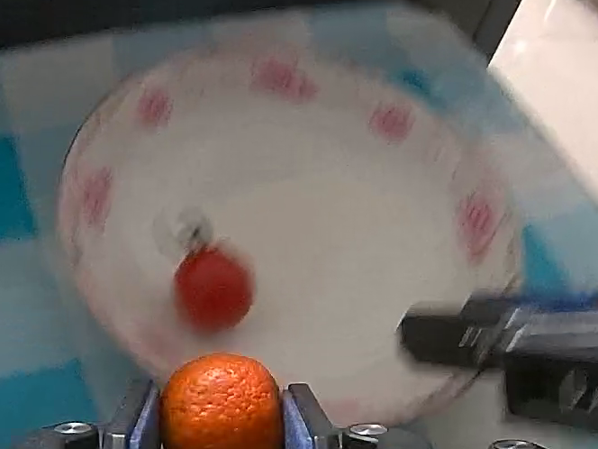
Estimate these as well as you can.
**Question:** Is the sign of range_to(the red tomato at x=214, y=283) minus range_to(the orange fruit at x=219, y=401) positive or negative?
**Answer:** positive

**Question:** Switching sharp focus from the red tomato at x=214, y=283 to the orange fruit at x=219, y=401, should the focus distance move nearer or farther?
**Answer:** nearer

